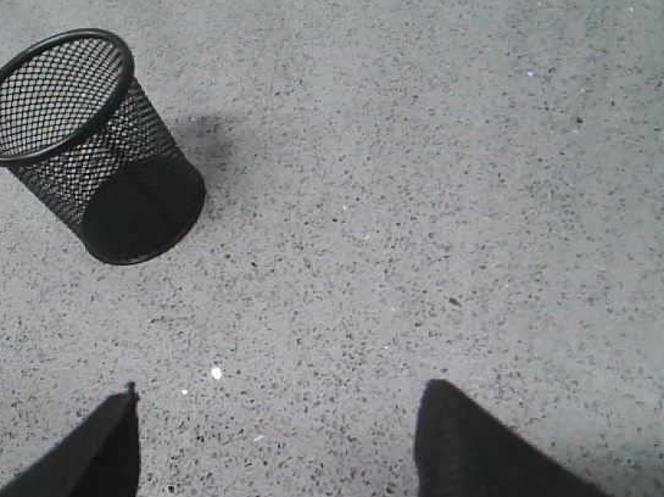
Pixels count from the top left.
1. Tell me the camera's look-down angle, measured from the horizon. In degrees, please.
54
